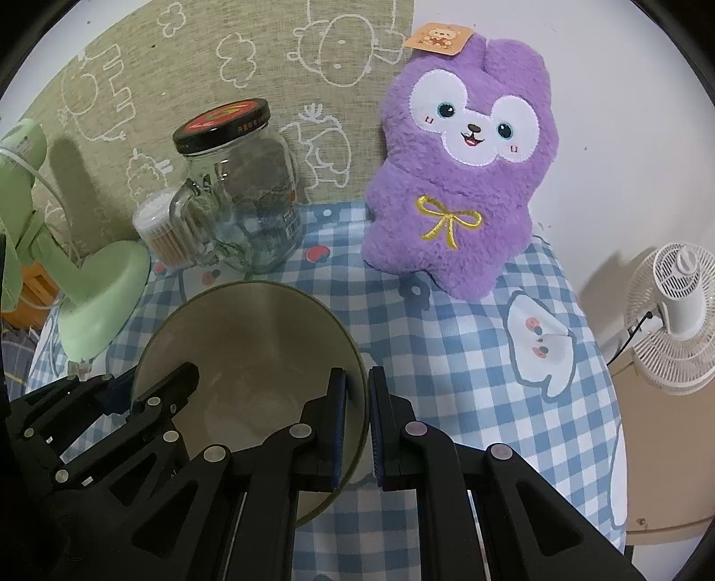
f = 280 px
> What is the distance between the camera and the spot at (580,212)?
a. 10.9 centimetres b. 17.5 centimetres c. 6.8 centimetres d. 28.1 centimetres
d.
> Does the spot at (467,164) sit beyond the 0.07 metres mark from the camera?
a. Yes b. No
a.
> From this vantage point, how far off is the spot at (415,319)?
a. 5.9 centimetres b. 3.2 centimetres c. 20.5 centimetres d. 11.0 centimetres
c.
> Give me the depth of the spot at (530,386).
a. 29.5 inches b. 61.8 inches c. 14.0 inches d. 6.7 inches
d.
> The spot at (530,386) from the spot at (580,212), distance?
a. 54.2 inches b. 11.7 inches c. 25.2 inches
b.
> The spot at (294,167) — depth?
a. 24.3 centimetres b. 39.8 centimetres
a.
